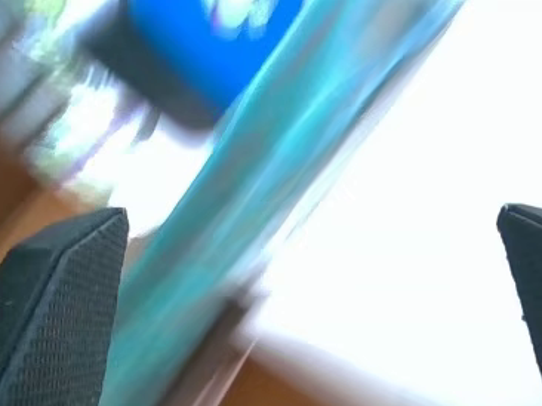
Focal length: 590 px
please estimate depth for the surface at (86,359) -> About 8.3 cm.
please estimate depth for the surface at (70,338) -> About 7.5 cm.
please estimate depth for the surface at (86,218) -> About 9.4 cm.
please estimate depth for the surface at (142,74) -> About 47.2 cm.
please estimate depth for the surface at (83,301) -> About 8.1 cm.
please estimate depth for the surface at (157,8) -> About 44.6 cm.
